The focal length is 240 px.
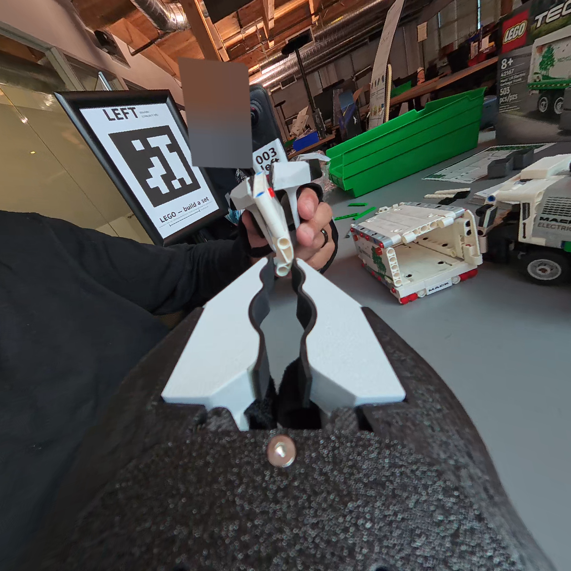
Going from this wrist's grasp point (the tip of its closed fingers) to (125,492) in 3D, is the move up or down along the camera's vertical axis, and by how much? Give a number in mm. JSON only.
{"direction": "down", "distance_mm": 53}

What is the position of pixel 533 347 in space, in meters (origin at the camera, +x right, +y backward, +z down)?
(0.160, -0.154, 0.040)

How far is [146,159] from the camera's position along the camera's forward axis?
1.724 ft

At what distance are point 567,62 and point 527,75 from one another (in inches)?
2.08

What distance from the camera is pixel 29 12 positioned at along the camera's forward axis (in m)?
2.080

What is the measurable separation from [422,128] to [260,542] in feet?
2.054

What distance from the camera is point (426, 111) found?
2.033ft

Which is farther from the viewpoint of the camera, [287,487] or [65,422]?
[65,422]

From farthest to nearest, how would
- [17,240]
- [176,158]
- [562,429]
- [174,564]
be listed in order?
[176,158]
[17,240]
[562,429]
[174,564]

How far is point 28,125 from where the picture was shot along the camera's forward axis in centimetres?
179.3

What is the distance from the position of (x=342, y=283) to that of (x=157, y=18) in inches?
169.32

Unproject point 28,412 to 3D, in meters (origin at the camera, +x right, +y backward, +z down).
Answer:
(-0.251, -0.234, 0.124)

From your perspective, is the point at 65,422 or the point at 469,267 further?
the point at 65,422

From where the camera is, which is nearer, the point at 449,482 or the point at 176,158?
the point at 449,482

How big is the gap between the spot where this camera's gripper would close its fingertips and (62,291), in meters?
0.337

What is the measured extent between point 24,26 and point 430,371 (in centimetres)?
361.9

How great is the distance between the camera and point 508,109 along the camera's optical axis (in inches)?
16.57

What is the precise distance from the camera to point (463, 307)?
0.200m

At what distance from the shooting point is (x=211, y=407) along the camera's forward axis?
0.204ft

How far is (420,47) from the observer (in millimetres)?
4960

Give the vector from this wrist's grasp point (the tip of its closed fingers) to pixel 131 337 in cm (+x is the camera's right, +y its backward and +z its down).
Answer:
(-22.7, -20.1, 9.2)

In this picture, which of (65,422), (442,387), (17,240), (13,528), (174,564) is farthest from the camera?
(17,240)

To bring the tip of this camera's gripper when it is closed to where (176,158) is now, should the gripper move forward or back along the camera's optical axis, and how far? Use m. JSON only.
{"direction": "forward", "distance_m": 0.431}

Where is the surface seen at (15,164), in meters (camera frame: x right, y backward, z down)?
(-1.804, -1.601, -0.808)

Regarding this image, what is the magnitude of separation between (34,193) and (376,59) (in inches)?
88.36

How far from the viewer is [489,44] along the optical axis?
3.856 meters

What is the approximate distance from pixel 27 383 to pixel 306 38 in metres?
4.515
